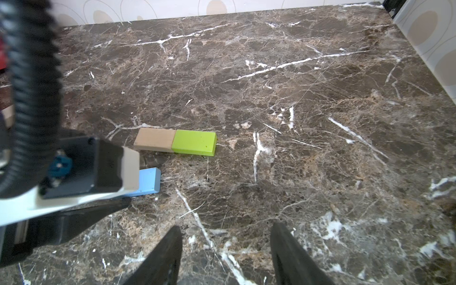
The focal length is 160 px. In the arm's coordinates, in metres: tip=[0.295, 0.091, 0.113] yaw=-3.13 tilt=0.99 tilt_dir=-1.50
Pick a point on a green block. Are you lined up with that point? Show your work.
Green block: pixel (192, 141)
Where the gripper would land if lowered vertically: (235, 236)
Offset right in the image ≈ -0.058 m
Offset up in the image ≈ 0.108 m
Image right, in the arm's axes = (cos(yaw), sin(yaw)) = (cos(-3.13), sin(-3.13)) = (-1.000, -0.012)
Image up, in the arm's axes = (-sin(yaw), cos(yaw)) = (0.012, -1.000)
Move = offset right · image right + offset up · image up = -0.058 · (-1.000, -0.012) + 0.108 · (0.012, -1.000) = (0.059, -0.107) m
New position = tip + move = (0.295, 0.091) + (0.059, -0.107) = (0.354, -0.016) m
Distance to move = √(0.059² + (-0.107)²) = 0.122 m
Lined up (within 0.02 m)? 0.122 ≥ 0.02, so no
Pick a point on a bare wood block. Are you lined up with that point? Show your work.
Bare wood block: pixel (152, 139)
Where the gripper would land if lowered vertically: (235, 236)
Offset right in the image ≈ -0.119 m
Offset up in the image ≈ 0.115 m
Image right, in the arm's axes = (cos(yaw), sin(yaw)) = (cos(-3.13), sin(-3.13)) = (-1.000, -0.012)
Image up, in the arm's axes = (-sin(yaw), cos(yaw)) = (0.012, -1.000)
Move = offset right · image right + offset up · image up = -0.119 · (-1.000, -0.012) + 0.115 · (0.012, -1.000) = (0.120, -0.114) m
New position = tip + move = (0.295, 0.091) + (0.120, -0.114) = (0.415, -0.023) m
Distance to move = √(0.120² + (-0.114)²) = 0.166 m
Lined up (within 0.02 m)? 0.166 ≥ 0.02, so no
